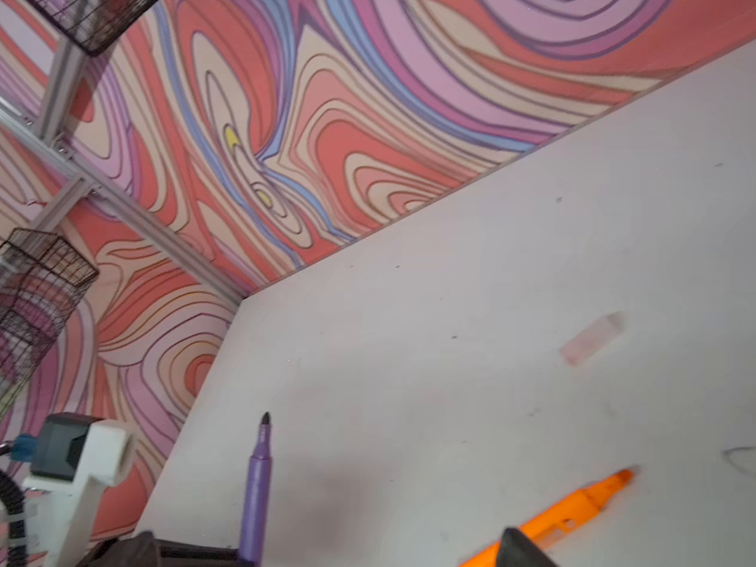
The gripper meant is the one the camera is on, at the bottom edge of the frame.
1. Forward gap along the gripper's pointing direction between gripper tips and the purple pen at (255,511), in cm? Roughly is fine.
about 10 centimeters
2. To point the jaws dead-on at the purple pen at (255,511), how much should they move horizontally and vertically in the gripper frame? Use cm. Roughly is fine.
left by 4 centimeters, then down by 11 centimeters
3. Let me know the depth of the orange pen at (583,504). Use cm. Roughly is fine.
about 23 centimeters
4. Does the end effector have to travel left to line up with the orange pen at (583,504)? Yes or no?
no
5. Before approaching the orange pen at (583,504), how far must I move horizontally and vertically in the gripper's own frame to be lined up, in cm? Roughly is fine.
right by 15 centimeters, then down by 10 centimeters
